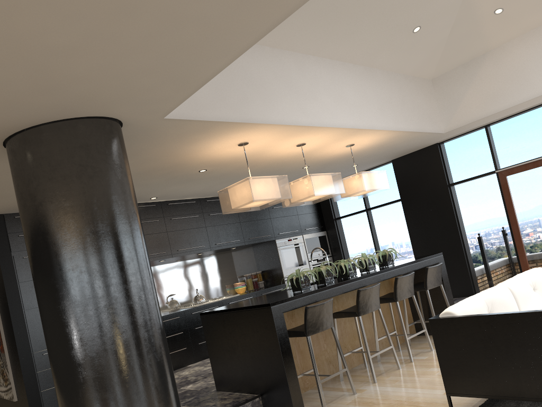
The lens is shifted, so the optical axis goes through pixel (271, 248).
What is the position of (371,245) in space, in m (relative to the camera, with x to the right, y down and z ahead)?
(1.91, -0.06, 8.84)

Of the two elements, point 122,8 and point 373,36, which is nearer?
point 122,8

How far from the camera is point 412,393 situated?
4.18m

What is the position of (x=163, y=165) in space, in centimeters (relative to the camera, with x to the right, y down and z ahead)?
(-119, -92, 518)

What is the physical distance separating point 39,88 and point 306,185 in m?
3.06

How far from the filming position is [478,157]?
7.16m

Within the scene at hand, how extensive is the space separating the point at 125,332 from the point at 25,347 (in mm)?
3039

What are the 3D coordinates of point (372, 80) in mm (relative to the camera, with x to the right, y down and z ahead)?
(1281, -2110, 5873)

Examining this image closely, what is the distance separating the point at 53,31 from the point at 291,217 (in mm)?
6792

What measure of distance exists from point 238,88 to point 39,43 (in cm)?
222

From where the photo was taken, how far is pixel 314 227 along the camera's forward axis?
926 cm

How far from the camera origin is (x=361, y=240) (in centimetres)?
899

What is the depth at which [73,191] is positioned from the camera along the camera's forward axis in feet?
10.9

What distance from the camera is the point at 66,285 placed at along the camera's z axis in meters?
3.31

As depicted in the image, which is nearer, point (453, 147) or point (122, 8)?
point (122, 8)

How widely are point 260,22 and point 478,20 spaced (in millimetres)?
4274

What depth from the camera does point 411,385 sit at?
174 inches

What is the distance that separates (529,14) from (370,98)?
2.10m

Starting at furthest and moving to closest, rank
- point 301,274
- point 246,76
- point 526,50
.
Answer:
point 526,50 > point 301,274 > point 246,76

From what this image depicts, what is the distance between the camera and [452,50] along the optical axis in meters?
6.25

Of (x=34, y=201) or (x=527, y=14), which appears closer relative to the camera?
(x=34, y=201)

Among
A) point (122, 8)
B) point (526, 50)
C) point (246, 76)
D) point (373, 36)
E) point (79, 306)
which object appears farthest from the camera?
point (526, 50)

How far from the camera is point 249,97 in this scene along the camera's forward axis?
4426mm
